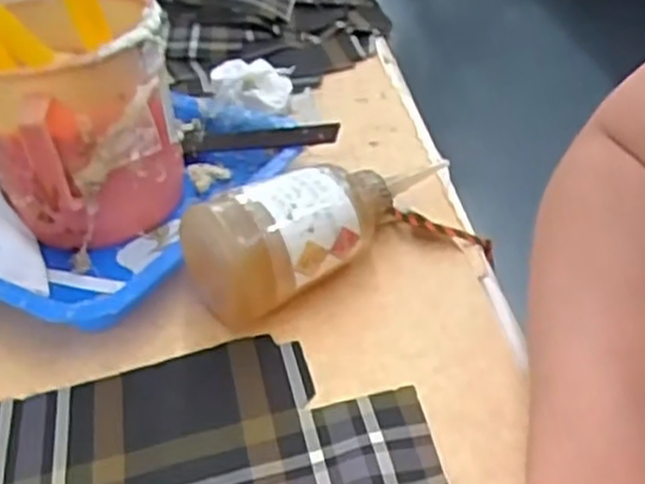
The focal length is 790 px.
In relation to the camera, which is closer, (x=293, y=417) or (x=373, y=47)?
(x=293, y=417)

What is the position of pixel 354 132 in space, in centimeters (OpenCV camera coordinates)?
(2.3, -7.8, 55.8)

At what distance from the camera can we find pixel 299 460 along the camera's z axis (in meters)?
0.34

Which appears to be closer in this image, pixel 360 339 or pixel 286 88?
pixel 360 339

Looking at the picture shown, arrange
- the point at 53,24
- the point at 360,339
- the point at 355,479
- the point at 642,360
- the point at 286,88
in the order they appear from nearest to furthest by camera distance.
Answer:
the point at 642,360, the point at 355,479, the point at 360,339, the point at 53,24, the point at 286,88

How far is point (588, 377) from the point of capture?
28.8 cm

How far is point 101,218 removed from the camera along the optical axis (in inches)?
18.65

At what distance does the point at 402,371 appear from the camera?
0.38 metres

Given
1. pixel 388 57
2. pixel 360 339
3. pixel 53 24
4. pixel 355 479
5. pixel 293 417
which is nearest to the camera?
pixel 355 479

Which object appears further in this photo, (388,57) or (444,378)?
(388,57)

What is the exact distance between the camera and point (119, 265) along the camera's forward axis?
470mm

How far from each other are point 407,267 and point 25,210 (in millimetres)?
229

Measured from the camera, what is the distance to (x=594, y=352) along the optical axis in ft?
0.96

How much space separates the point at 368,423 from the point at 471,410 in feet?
0.15

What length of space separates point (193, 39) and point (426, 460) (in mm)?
469

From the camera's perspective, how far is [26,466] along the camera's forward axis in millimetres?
359

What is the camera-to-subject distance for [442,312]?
40.6 cm

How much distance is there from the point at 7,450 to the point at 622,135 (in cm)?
31.1

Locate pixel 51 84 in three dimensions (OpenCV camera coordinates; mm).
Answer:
(-142, -83, 415)

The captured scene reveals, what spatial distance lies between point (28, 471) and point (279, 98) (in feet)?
1.10

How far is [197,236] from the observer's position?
40.7 cm

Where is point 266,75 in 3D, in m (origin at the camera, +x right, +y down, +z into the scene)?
(-0.043, -0.127, 0.599)

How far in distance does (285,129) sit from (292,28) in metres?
0.22
